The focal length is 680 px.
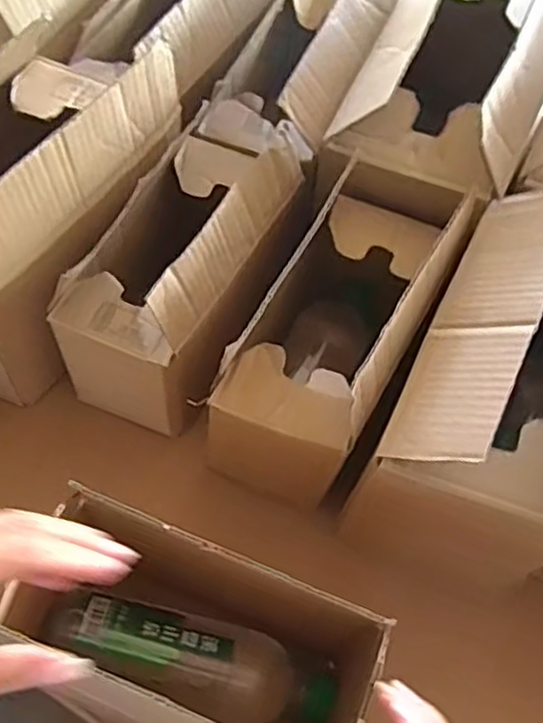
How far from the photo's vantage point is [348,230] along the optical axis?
0.532 meters

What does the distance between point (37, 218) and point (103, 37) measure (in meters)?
0.241

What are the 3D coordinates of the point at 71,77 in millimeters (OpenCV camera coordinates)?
(-155, -214, 533)

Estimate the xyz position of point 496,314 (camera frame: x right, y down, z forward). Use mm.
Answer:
(136, -26, 442)

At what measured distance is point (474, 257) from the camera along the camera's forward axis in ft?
1.610

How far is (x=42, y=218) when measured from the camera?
1.486ft

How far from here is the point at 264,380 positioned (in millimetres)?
459

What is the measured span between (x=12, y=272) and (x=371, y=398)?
0.829ft

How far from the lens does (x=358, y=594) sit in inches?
21.19

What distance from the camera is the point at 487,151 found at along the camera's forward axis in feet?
1.622

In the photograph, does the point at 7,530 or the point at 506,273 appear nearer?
the point at 7,530

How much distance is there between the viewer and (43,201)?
1.468 feet

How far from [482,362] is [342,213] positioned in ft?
0.594

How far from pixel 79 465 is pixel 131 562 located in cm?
30.3

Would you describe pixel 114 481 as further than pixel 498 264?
Yes

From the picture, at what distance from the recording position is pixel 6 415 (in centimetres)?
57.3

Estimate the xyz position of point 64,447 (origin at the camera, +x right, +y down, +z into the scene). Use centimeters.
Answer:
(-18.3, 7.7, 58.0)

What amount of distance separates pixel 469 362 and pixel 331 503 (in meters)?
0.175

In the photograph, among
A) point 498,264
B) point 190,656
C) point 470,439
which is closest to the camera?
point 470,439

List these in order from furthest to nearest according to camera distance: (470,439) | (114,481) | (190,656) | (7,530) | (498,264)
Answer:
1. (114,481)
2. (498,264)
3. (190,656)
4. (470,439)
5. (7,530)

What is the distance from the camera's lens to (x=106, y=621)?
16.81 inches

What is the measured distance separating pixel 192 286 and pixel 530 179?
0.256 m

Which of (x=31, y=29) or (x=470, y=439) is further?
(x=31, y=29)
